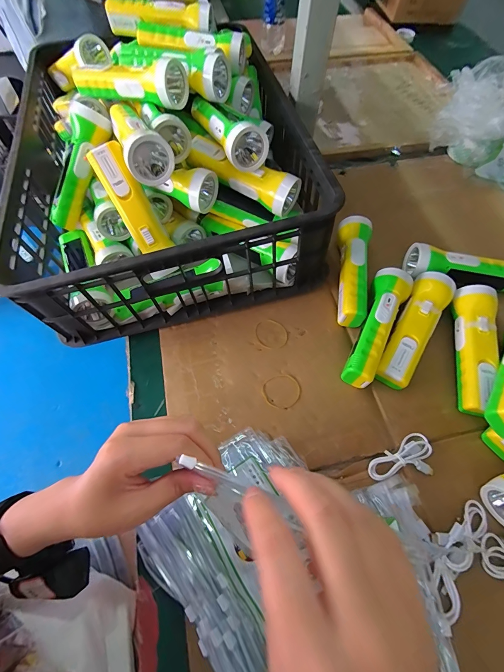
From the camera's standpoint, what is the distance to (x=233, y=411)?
0.380 metres

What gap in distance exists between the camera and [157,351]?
0.428 metres

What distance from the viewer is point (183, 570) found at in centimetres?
29.0

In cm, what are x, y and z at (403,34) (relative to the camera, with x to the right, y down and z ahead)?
(44.0, -87.7, 90.5)

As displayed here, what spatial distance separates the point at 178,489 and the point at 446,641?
0.888 feet

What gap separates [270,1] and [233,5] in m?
0.559

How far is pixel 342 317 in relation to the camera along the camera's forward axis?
416mm

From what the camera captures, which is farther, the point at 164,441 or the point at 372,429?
the point at 372,429

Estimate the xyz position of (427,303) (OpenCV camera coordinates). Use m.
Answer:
(0.231, -0.043, 0.408)

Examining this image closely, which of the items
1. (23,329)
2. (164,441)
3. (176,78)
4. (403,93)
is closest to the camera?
(164,441)

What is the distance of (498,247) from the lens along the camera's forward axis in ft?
1.753

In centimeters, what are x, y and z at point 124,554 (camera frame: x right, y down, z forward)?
(-17.1, 29.3, 41.6)

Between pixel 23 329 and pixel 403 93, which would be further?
pixel 23 329

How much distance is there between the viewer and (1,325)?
1287 mm

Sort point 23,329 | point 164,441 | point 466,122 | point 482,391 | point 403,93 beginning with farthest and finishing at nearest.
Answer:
point 23,329
point 403,93
point 466,122
point 482,391
point 164,441

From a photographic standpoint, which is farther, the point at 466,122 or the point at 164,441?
the point at 466,122

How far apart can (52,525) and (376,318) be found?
380 mm

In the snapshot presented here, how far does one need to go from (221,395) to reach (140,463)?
18.8cm

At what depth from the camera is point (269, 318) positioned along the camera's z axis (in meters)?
0.438

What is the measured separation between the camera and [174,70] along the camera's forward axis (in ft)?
1.305

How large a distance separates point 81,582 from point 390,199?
27.84 inches

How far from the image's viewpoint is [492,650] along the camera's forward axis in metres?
0.287

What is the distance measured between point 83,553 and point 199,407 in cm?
17.5
